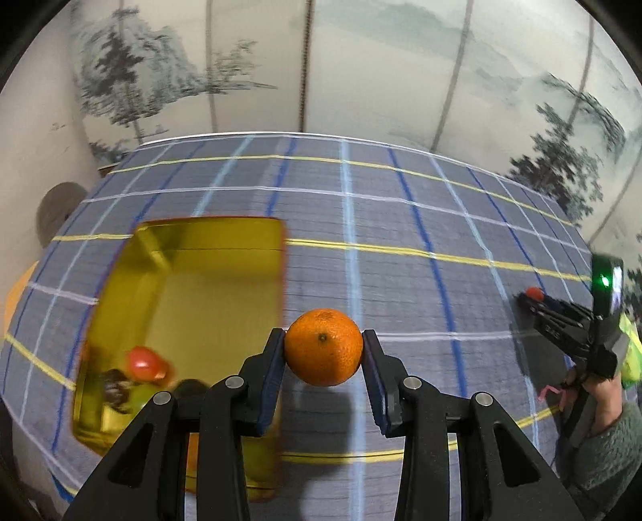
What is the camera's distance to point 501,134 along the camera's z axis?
612 millimetres

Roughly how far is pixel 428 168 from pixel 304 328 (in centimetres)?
47.4

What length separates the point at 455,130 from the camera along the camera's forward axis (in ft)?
2.264

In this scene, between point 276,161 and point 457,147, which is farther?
point 457,147

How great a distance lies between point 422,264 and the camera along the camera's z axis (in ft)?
0.900

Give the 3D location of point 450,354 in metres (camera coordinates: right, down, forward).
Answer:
(0.124, 0.081, 0.206)

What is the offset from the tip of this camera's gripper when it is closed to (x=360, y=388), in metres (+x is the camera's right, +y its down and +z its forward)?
(0.032, 0.062, 0.055)

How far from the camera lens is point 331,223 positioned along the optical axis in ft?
0.998

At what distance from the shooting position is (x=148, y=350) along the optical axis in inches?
6.36

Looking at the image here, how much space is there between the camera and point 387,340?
21.3 cm

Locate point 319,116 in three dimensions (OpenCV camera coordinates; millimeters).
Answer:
(-7, -534, 730)

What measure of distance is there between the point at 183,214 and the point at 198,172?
0.118m

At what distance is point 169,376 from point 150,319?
0.065 m

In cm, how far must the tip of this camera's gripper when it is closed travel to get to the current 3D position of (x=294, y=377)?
8.1

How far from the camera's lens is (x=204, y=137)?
0.473 meters

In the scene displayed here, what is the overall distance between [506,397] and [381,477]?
5.96 inches

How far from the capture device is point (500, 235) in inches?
13.14

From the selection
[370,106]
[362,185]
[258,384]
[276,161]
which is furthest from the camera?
[370,106]

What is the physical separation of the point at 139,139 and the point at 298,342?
1491mm

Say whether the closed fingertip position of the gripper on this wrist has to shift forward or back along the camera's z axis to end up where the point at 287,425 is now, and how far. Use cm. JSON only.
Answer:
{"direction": "forward", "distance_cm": 3.2}

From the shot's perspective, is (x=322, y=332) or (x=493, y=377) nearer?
(x=322, y=332)

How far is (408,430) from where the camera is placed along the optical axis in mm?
61

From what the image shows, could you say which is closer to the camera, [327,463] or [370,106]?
[327,463]

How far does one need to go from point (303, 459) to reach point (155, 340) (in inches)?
6.65

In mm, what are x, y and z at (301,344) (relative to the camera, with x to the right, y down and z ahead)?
(-8, 31, 101)

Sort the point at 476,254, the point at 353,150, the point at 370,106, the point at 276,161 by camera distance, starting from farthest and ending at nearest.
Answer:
the point at 370,106
the point at 353,150
the point at 276,161
the point at 476,254

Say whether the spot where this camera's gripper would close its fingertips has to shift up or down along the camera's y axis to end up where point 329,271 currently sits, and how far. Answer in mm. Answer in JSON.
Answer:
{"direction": "up", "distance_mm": 35}
